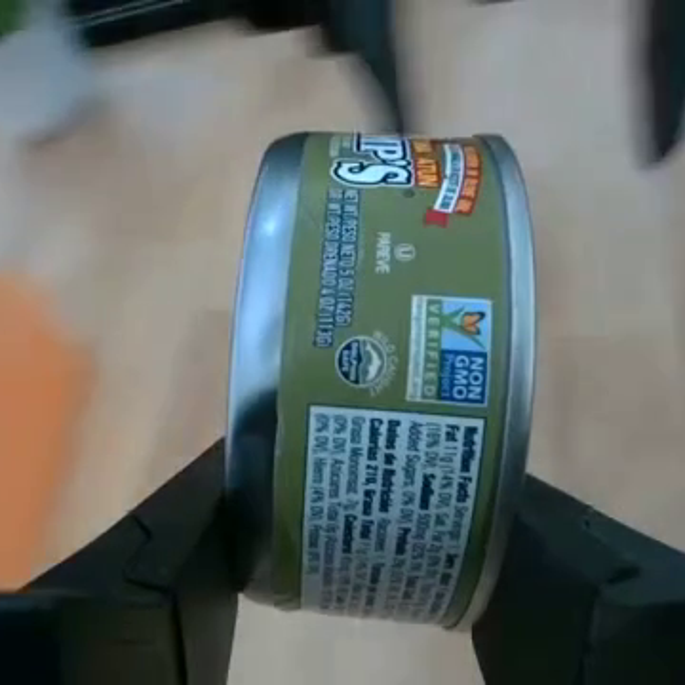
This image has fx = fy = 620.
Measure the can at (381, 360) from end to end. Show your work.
True size: about 6.7 cm
Edges: (365, 615), (397, 135)
Size in pixels = sqrt((397 - 365)^2 + (615 - 135)^2) = 481 px
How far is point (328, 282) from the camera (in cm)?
7.4
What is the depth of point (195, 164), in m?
0.406
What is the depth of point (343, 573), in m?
0.080
